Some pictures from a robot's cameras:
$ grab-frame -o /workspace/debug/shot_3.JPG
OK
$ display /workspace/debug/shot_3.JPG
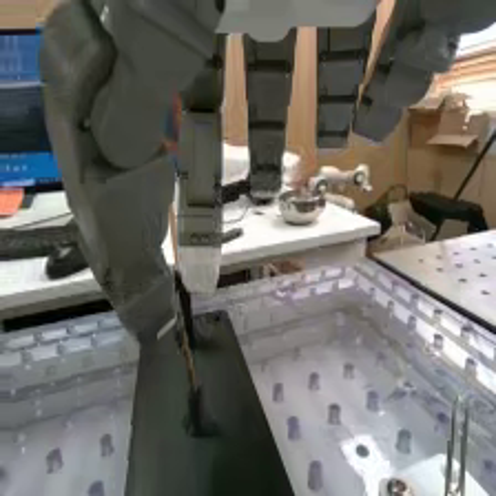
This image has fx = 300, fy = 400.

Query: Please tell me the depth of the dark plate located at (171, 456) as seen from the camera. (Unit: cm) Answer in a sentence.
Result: The range from the camera to the dark plate located at (171, 456) is 14.3 cm.
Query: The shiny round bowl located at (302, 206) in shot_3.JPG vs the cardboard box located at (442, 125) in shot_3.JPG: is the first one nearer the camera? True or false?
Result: True.
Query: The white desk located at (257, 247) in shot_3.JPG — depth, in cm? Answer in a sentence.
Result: The depth of the white desk located at (257, 247) in shot_3.JPG is 62.1 cm.
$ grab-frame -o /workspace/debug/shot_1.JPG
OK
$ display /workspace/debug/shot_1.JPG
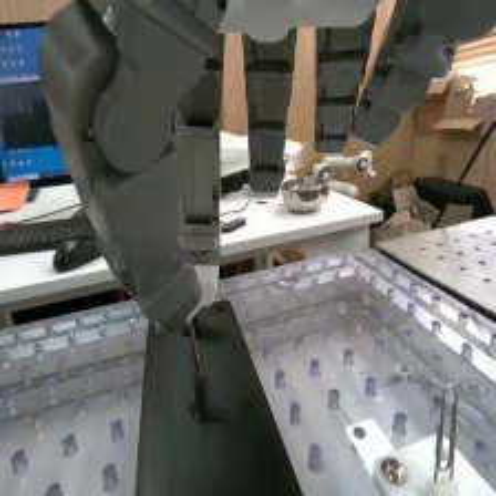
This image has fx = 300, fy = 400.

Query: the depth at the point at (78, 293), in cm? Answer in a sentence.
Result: The range from the camera to the point at (78, 293) is 56.9 cm.
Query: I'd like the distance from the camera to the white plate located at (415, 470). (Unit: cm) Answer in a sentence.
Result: The white plate located at (415, 470) lies at roughly 12.8 cm from the camera.
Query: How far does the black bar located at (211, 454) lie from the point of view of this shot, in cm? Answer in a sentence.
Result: The black bar located at (211, 454) appears at a camera distance of 14.4 cm.
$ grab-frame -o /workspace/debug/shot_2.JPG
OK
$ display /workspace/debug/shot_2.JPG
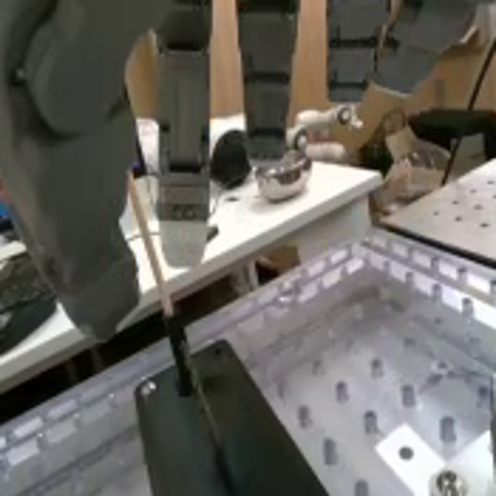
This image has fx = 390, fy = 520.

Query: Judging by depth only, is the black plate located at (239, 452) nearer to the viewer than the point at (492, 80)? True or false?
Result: True.
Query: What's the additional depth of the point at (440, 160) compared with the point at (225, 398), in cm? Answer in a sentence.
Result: Relative to the point at (225, 398), the point at (440, 160) is further back by 199.7 cm.
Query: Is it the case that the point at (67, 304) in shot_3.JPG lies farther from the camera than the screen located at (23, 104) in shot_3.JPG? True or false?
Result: False.
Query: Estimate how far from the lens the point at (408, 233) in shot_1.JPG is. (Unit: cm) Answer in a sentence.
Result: The depth of the point at (408, 233) in shot_1.JPG is 205.9 cm.
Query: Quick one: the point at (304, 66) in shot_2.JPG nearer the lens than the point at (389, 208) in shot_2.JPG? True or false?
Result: False.
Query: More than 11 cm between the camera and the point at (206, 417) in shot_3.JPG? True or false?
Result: True.
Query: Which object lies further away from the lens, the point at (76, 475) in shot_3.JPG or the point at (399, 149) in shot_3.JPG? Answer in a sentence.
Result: Measured from the camera, the farther of the point at (76, 475) in shot_3.JPG and the point at (399, 149) in shot_3.JPG is the point at (399, 149) in shot_3.JPG.
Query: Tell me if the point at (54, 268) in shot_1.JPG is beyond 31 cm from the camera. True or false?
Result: True.
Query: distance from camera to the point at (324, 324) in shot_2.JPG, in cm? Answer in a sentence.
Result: The range from the camera to the point at (324, 324) in shot_2.JPG is 28.0 cm.
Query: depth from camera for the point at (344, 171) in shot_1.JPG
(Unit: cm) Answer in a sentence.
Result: From where the picture was taken, the point at (344, 171) in shot_1.JPG is about 269.0 cm away.
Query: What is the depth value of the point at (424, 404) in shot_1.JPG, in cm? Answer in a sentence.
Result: From the look of it, the point at (424, 404) in shot_1.JPG is 16.9 cm from the camera.
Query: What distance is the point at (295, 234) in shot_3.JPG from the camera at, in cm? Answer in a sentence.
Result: Seen from the camera, the point at (295, 234) in shot_3.JPG lies at a depth of 67.9 cm.
